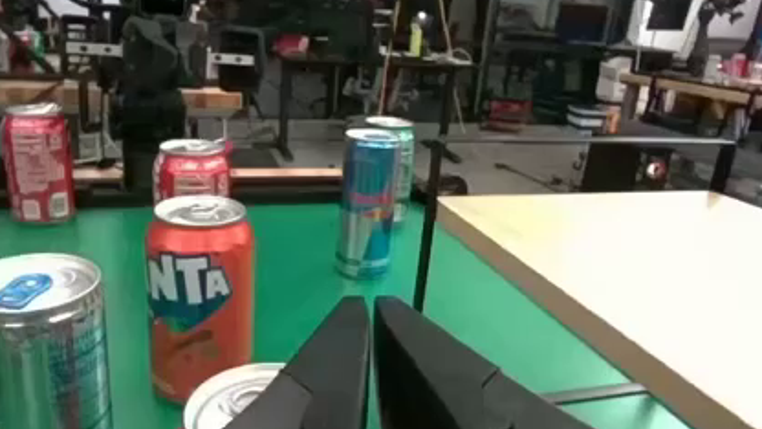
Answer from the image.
**Report fingertip-to-red canned beverage at pixel (200,241) range. (in centimetres) Number only.**
23.9

**How far from the camera would you say the blue can at pixel (374,145) is, in centimetres? Number only.**
53.0

